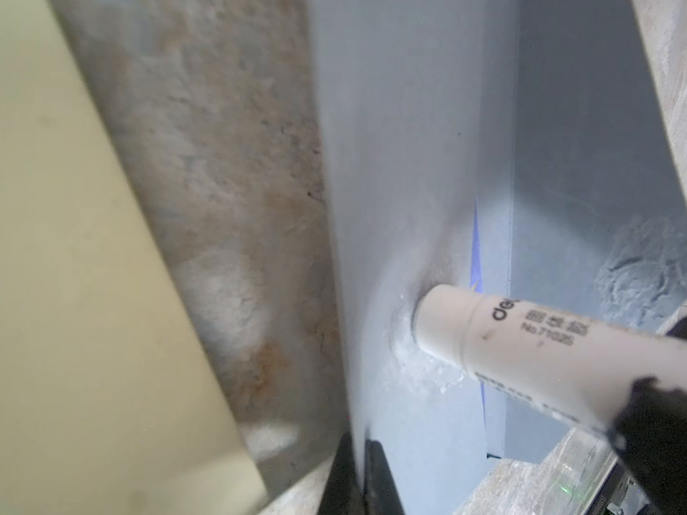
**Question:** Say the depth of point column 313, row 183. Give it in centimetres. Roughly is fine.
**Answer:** Roughly 8 cm.

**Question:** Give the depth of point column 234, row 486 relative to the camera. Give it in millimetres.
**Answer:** Roughly 79 mm.

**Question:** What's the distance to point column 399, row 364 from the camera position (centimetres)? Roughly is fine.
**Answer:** Roughly 10 cm.

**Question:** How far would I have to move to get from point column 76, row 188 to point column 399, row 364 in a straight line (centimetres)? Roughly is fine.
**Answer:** Roughly 9 cm.

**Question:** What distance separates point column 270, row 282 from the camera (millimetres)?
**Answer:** Roughly 76 mm.

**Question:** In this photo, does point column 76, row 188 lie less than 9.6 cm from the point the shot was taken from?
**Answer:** Yes.

